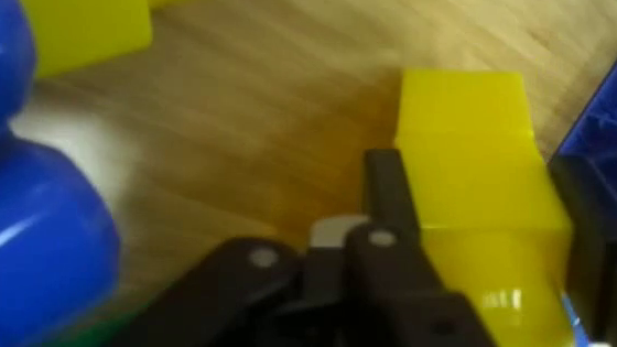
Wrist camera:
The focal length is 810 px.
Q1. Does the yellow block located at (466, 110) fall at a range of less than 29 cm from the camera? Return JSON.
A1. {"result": true}

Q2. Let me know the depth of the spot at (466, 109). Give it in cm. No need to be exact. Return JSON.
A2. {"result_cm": 19}

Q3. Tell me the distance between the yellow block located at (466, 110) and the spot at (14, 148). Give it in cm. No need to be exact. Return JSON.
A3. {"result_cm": 11}

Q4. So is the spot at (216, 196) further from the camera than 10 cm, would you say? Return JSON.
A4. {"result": true}

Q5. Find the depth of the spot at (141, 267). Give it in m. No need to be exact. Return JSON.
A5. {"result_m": 0.19}

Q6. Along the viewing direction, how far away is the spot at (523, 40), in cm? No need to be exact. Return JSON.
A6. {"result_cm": 25}

